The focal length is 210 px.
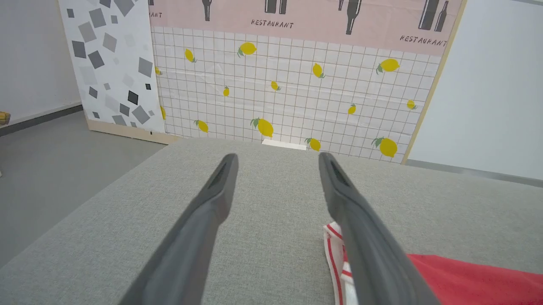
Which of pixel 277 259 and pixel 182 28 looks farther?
pixel 182 28

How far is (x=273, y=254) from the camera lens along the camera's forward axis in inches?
9.86

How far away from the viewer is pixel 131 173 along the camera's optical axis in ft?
1.31

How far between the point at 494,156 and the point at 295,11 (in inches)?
49.91

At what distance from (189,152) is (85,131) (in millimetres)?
1362

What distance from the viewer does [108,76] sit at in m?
1.09

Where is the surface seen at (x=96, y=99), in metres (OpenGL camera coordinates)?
(-1.033, 0.264, -1.186)

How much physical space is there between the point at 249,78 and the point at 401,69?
0.64 meters

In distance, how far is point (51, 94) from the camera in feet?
4.52

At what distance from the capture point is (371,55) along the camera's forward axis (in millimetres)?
825

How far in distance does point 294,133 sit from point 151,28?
2.719 feet

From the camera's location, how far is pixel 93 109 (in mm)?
1226

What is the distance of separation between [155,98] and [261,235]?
3.548 ft

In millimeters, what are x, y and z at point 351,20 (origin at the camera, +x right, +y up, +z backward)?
(309, 482, -789)

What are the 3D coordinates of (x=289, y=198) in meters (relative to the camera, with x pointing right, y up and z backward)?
(0.031, -0.088, -0.338)

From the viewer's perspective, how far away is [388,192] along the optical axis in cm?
37.0

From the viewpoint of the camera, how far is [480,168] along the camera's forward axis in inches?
42.89

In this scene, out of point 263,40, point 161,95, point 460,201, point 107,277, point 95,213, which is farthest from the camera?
point 161,95

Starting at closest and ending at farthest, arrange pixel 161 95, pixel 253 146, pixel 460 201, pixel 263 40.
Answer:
pixel 460 201 → pixel 253 146 → pixel 263 40 → pixel 161 95

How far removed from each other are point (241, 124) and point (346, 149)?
540 mm

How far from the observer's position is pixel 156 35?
3.108ft

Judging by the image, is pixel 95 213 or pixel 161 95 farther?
pixel 161 95

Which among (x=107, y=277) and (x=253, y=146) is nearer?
(x=107, y=277)
